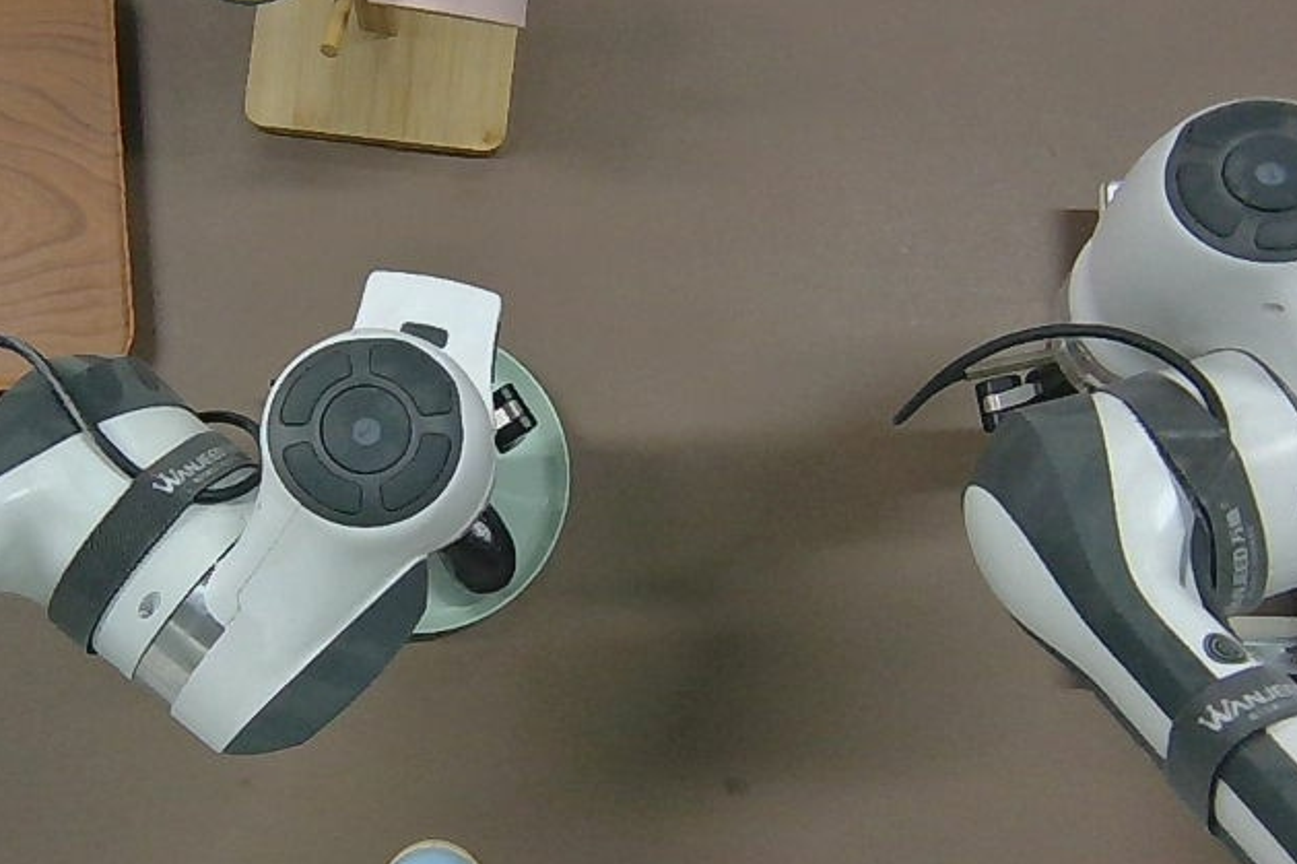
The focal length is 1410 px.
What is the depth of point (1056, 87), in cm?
87.9
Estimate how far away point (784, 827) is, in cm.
83.7
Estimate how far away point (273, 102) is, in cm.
86.5
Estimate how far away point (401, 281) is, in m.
0.651
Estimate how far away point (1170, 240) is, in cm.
51.2
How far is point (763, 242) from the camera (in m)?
0.871
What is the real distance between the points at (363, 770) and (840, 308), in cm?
40.1
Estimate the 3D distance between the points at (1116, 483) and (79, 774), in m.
0.598
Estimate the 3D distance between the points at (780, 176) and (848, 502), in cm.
20.6
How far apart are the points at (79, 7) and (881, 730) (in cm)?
65.9
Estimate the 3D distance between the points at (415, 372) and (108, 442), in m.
0.121
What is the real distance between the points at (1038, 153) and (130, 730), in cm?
65.7
